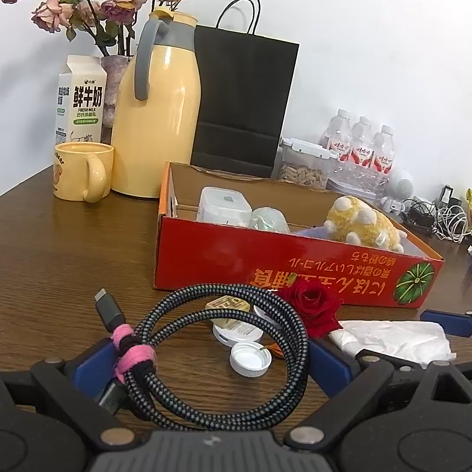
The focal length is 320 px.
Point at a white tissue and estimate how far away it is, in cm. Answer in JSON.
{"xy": [418, 341], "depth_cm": 21.7}
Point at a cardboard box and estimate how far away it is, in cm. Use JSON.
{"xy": [194, 252], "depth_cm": 27.2}
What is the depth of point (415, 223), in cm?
74.2
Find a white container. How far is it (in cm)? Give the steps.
Position in the image: (226, 207)
Edge pixels: (199, 203), (251, 210)
Span in pixels = sqrt((251 - 199)**2 + (210 - 203)**2) = 52 px
Actual span ~ 4.7 cm
Distance from the camera = focal length * actual span / span in pixels = 320 * 4.7 / 52 = 28.9 cm
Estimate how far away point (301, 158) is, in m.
0.604
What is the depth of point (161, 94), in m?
0.431
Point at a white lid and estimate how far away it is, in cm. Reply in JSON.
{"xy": [250, 359], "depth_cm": 22.3}
